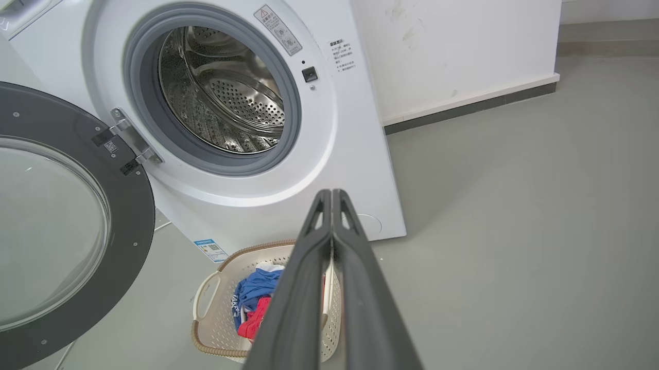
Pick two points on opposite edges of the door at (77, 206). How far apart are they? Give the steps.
Physical span ≈ 42.4 cm
Edges: (77, 107), (77, 337)
Apparent span = 337 - 107 = 230 px
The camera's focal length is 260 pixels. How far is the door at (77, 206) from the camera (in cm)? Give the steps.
Distance from the camera = focal length · physical span / apparent span = 260 · 42.4 / 230 = 47.9 cm
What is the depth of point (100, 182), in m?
0.478
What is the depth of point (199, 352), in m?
0.633
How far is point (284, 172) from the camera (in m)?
0.575
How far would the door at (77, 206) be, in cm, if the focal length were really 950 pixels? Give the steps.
Distance from the camera = focal length · physical span / apparent span = 950 · 42.4 / 230 = 175.1 cm
